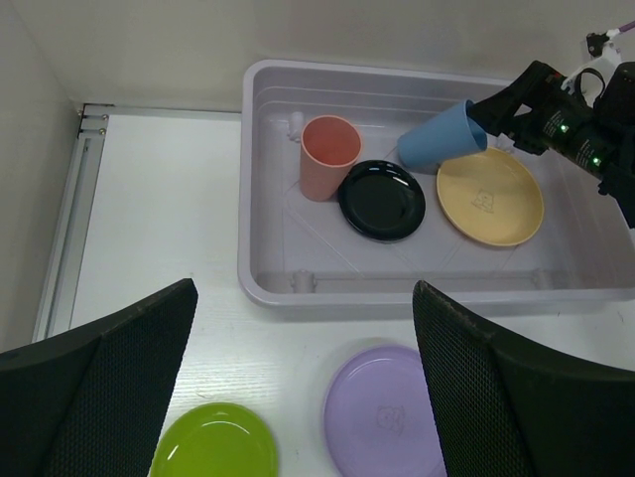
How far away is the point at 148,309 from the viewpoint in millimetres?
109

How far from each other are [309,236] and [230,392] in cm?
25.5

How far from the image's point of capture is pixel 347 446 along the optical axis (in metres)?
0.51

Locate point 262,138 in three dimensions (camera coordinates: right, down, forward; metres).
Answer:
(-0.094, -0.176, 0.662)

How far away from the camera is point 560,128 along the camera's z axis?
0.46 metres

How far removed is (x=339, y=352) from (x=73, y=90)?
606mm

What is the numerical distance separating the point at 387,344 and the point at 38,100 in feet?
2.02

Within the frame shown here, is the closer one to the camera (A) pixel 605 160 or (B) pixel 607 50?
(A) pixel 605 160

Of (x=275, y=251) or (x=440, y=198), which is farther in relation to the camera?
(x=440, y=198)

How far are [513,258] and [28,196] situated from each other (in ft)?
2.47

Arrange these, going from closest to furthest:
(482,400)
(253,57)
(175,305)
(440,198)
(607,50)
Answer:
(482,400) < (175,305) < (607,50) < (253,57) < (440,198)

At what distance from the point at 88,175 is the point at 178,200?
14.9 cm

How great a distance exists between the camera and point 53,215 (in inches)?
23.12

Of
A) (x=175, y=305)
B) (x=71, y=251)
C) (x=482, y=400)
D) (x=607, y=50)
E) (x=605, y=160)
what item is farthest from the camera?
(x=71, y=251)

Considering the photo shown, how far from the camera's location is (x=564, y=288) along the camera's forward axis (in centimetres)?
65.6

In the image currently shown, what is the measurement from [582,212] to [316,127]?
1.593ft

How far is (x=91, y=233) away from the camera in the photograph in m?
0.57

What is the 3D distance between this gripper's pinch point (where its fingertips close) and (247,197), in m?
0.38

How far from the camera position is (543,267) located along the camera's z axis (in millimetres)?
667

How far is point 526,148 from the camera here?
527 millimetres

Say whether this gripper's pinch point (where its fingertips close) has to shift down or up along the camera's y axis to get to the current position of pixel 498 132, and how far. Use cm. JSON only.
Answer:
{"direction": "up", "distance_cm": 16.7}

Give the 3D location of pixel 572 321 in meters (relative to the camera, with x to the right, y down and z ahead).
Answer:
(0.425, 0.132, 0.641)

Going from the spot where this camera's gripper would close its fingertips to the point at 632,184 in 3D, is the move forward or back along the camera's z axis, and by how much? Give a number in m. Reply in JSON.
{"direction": "forward", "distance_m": 0.249}

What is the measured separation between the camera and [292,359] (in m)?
0.55

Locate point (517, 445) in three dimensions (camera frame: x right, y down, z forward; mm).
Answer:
(37, 37, 70)

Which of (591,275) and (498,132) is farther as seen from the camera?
(591,275)

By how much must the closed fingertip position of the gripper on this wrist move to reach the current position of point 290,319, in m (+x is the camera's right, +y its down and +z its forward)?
(-0.034, 0.096, 0.420)
